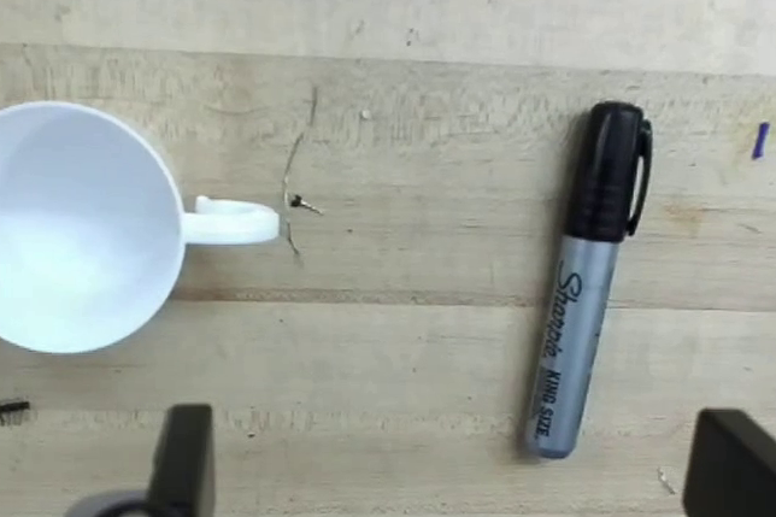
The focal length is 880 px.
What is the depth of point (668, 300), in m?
0.363
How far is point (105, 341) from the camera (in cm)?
26.4
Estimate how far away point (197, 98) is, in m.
0.326
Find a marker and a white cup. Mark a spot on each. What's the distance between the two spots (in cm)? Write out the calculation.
Marker: pixel (617, 136), depth: about 32.2 cm
White cup: pixel (60, 223), depth: about 32.5 cm
Difference across the image: about 20.6 cm
Depth difference = 32.5 - 32.2 = 0.3 cm
Distance = sqrt(difference across the image^2 + depth difference^2) = sqrt(20.6^2 + 0.3^2) = 20.6 cm
